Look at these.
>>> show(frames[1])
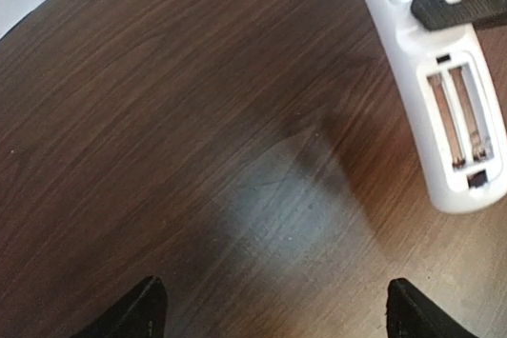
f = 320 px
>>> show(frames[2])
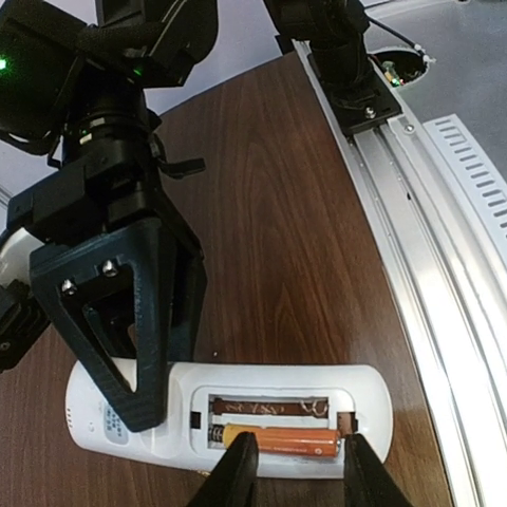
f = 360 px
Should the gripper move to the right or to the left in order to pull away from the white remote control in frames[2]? Left
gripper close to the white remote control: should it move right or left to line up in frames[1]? Right
